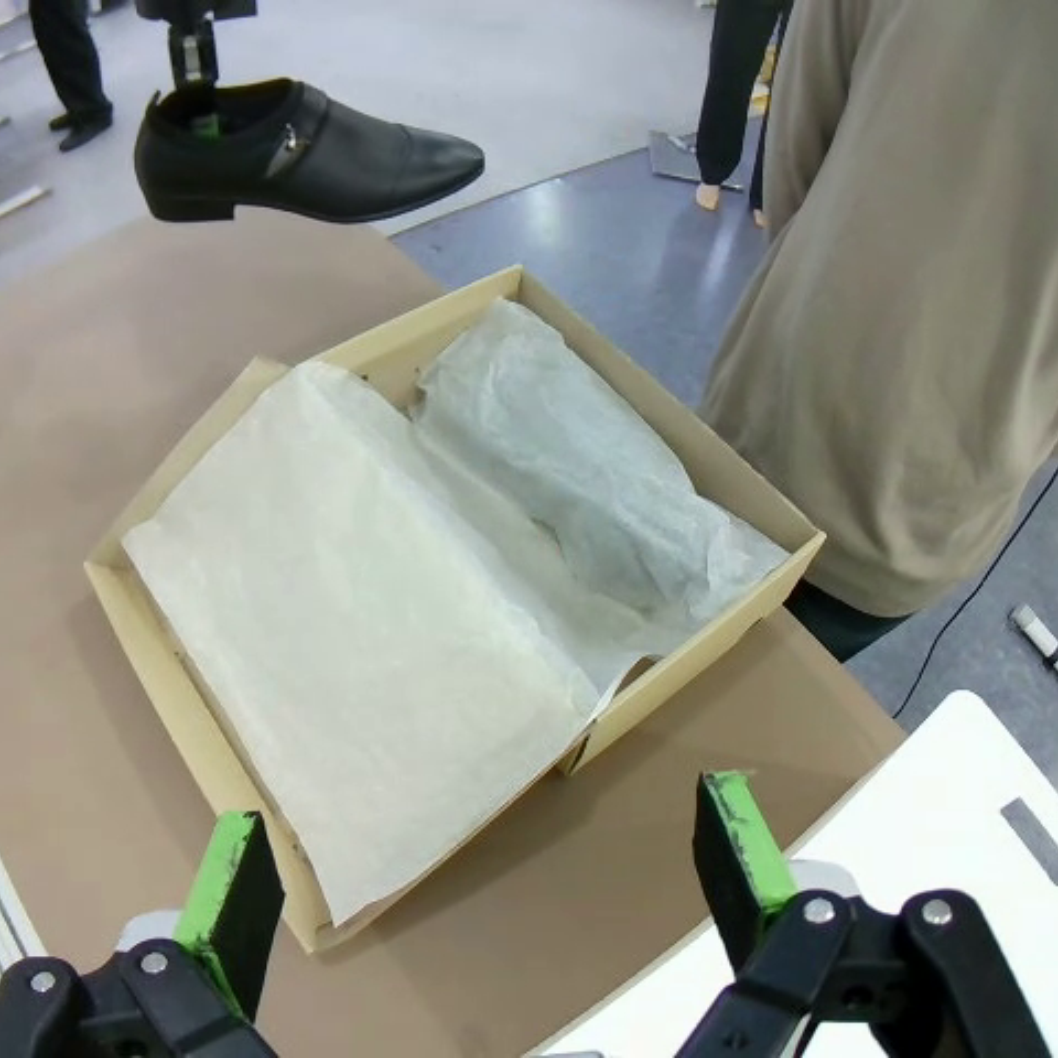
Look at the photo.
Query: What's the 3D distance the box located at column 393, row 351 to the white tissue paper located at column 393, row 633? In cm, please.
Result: Approx. 23.9 centimetres
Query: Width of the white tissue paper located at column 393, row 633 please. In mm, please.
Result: Approx. 359 millimetres
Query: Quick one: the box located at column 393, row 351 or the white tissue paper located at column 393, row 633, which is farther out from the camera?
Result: The box
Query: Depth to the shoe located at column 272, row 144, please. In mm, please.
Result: Approx. 505 millimetres
